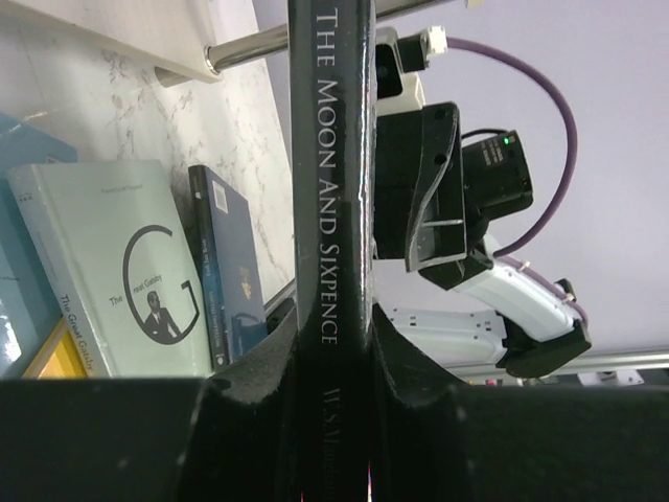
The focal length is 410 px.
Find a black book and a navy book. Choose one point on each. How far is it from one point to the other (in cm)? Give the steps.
Black book: pixel (332, 81), depth ≈ 8.3 cm
Navy book: pixel (228, 261), depth ≈ 45.1 cm
Difference across the image ≈ 13.0 cm
Depth difference = 45.1 - 8.3 = 36.8 cm
Total distance = √(difference across the image² + depth difference²) = √(13.0² + 36.8²) = 39.0 cm
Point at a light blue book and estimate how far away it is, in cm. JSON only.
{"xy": [28, 305], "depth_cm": 26.3}
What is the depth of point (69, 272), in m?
0.26
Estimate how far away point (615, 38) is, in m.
0.68
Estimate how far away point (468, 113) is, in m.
0.76
